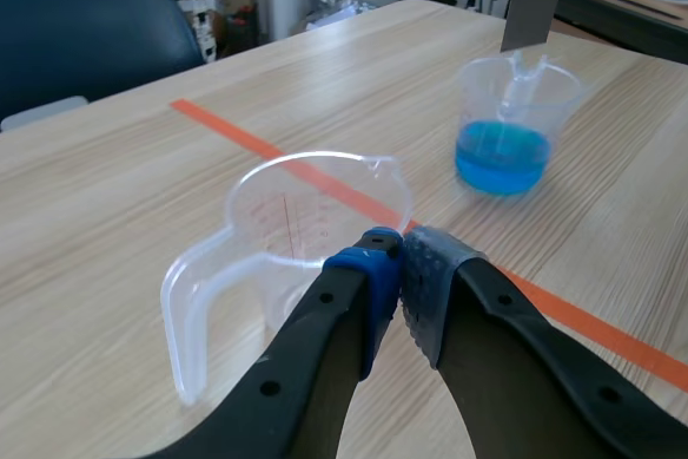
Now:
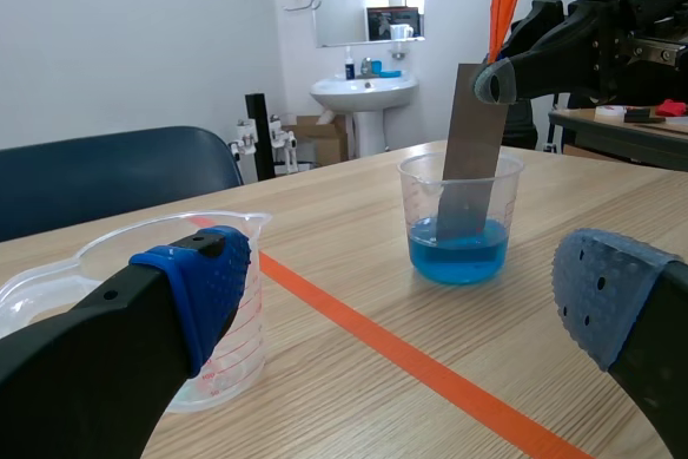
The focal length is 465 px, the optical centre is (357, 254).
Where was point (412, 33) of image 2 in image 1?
out of view
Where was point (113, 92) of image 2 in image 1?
out of view
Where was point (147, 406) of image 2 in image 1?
on the gripper
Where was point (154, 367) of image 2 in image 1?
on the gripper
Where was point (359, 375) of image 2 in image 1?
hidden
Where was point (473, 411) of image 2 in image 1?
[567, 322]
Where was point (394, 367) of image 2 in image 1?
hidden
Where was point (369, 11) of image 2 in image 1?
out of view
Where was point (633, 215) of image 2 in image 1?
[623, 110]
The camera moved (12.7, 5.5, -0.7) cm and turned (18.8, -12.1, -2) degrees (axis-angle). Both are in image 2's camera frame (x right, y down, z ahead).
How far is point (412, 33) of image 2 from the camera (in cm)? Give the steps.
In image 1: out of view, so can't triangulate
Depth ≈ 268.7 cm
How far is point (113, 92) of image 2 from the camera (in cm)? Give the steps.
In image 1: out of view, so can't triangulate
Depth ≈ 213.0 cm
